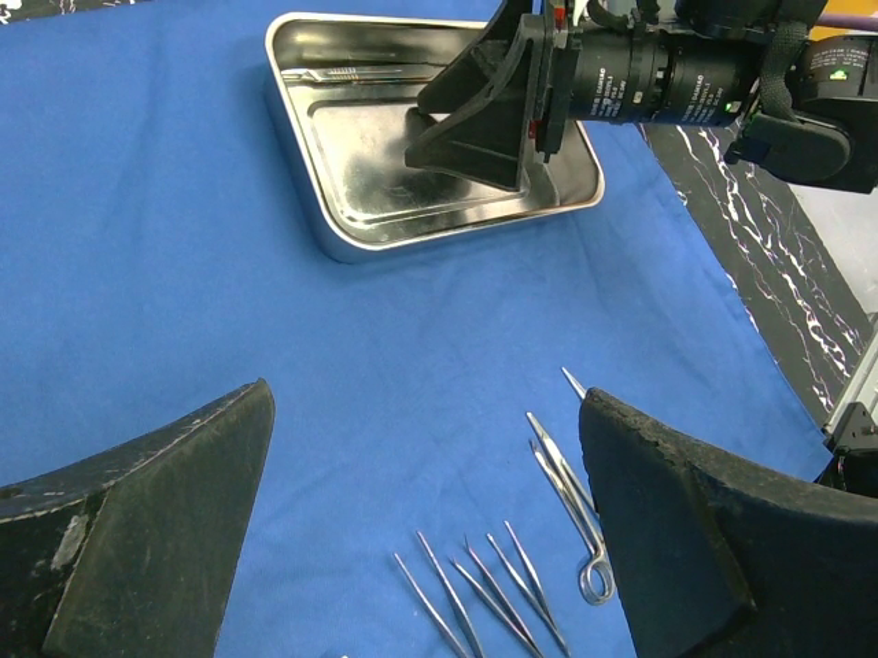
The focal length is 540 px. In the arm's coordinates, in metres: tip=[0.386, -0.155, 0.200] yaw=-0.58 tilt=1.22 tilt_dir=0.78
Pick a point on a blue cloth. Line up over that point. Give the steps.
Blue cloth: pixel (166, 277)
Spot straight below the gripper: (272, 447)
Offset right in the picture ≈ -0.066 m
Offset up in the picture ≈ 0.090 m
Picture right, in the arm's axes = (cos(yaw), sin(yaw)) = (cos(-0.58), sin(-0.58)) = (0.836, -0.548)
Picture up, in the arm's axes = (-sin(yaw), cos(yaw)) = (0.548, 0.836)
Move = offset right · picture right + offset up · picture up = -0.066 · (0.836, -0.548) + 0.090 · (0.548, 0.836) = (-0.006, 0.111) m
Goal = tip + move = (0.386, -0.155) + (-0.006, 0.111) = (0.380, -0.044) m
Distance to move = √((-0.006)² + 0.111²) = 0.111 m
Lined up before moving (within 0.02 m)? 0.111 ≥ 0.02, so no
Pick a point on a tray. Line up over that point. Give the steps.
Tray: pixel (349, 76)
Spot straight below the gripper: (272, 447)
Offset right in the picture ≈ 0.031 m
Offset up in the picture ≈ 0.264 m
Picture right, in the arm's axes = (cos(yaw), sin(yaw)) = (cos(-0.58), sin(-0.58)) = (0.836, -0.548)
Picture up, in the arm's axes = (-sin(yaw), cos(yaw)) = (0.548, 0.836)
Move = offset right · picture right + offset up · picture up = 0.031 · (0.836, -0.548) + 0.264 · (0.548, 0.836) = (0.171, 0.204) m
Goal = tip + move = (0.386, -0.155) + (0.171, 0.204) = (0.557, 0.049) m
Distance to move = √(0.171² + 0.204²) = 0.266 m
Lined up before moving (within 0.02 m)? 0.266 ≥ 0.02, so no
